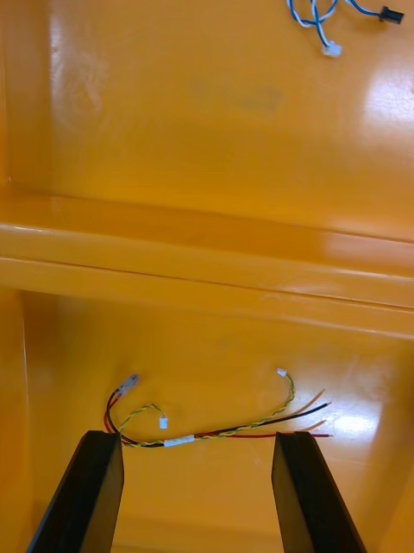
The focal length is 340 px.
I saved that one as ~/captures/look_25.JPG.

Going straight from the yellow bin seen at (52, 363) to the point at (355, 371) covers 21.6 centimetres.
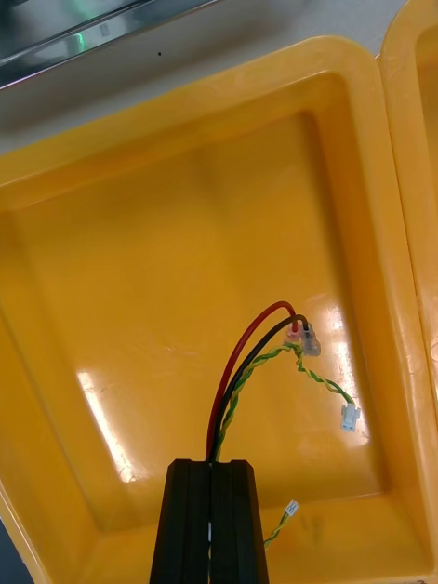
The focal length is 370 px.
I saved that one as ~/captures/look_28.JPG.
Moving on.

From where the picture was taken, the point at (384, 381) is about 24.9 centimetres away.
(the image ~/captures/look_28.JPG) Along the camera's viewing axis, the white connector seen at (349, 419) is 28.7 centimetres out.
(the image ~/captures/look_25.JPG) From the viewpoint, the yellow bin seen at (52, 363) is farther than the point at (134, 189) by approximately 4.4 centimetres.
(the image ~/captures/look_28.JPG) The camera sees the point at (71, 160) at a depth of 19.1 centimetres.
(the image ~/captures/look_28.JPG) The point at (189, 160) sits 24.8 centimetres from the camera.
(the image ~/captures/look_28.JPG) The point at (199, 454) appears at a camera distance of 31.4 centimetres.
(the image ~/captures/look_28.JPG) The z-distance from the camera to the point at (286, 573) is 27.5 centimetres.
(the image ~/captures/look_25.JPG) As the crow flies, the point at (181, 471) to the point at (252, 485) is 5.9 centimetres.
